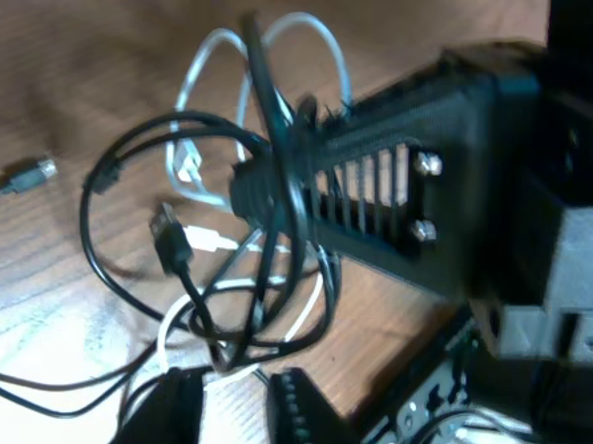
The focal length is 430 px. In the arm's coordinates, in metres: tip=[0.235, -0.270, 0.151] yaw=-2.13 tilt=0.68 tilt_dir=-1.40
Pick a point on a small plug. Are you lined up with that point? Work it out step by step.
Small plug: at (172, 245)
Going straight down, the gripper lands at: (79, 295)
Error right in the picture ≈ 0.042 m
Error up in the picture ≈ 0.027 m
Picture right, in the arm's axes = (cos(yaw), sin(yaw)) = (cos(-2.13), sin(-2.13)) = (-0.531, -0.848)
Picture up, in the arm's axes = (-sin(yaw), cos(yaw)) = (0.848, -0.531)
Move = error right × picture right + error up × picture up = 0.042 × (-0.531, -0.848) + 0.027 × (0.848, -0.531) = (0.001, -0.050) m
Target = tip + move = (0.235, -0.270) + (0.001, -0.050) = (0.236, -0.320) m
Distance to move = √(0.001² + (-0.050)²) = 0.050 m
Lined up (within 0.02 m)? 0.050 ≥ 0.02, so no
